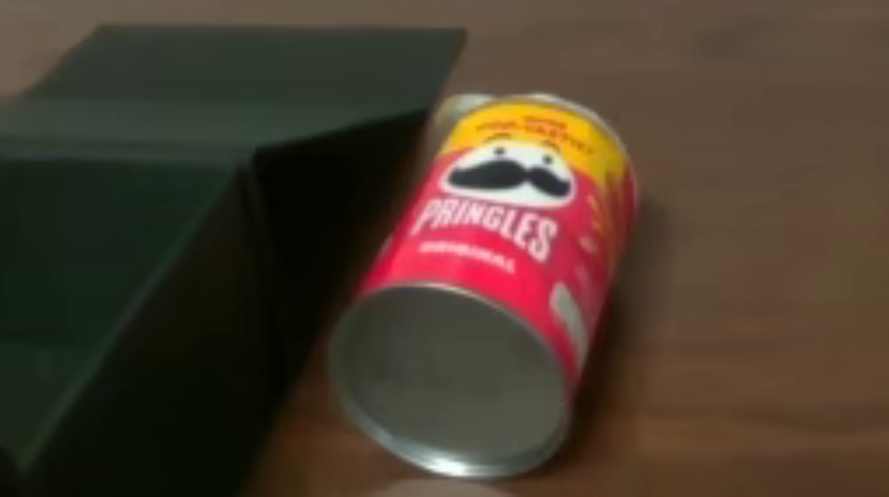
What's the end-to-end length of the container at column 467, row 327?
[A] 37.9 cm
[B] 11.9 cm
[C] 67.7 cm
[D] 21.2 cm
[B] 11.9 cm
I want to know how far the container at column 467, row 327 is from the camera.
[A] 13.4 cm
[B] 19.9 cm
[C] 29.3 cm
[C] 29.3 cm
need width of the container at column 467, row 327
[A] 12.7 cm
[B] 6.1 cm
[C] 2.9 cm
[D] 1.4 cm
[B] 6.1 cm
